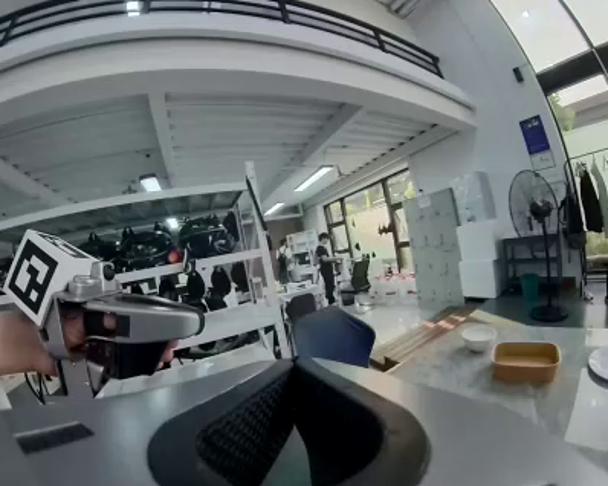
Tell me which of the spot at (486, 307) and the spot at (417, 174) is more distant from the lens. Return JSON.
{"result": "spot at (417, 174)"}

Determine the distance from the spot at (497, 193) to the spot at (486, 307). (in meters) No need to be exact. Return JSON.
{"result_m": 1.6}

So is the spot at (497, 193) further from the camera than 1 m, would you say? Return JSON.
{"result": true}

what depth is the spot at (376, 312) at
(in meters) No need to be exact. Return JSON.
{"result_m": 3.9}

